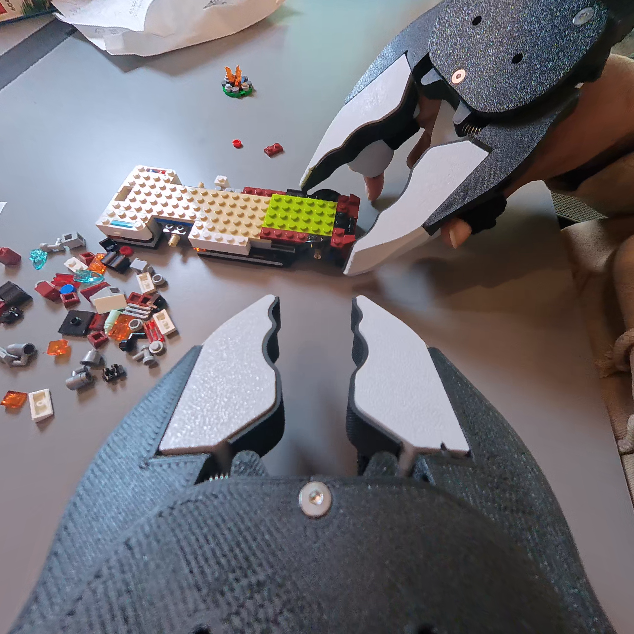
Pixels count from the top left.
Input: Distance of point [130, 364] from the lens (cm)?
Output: 16.2 cm
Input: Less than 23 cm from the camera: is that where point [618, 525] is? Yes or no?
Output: yes
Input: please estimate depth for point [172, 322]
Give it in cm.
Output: 17.1 cm
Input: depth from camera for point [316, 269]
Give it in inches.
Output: 7.7 in
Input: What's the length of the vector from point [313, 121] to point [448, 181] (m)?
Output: 0.207 m
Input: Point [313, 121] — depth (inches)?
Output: 10.8 in
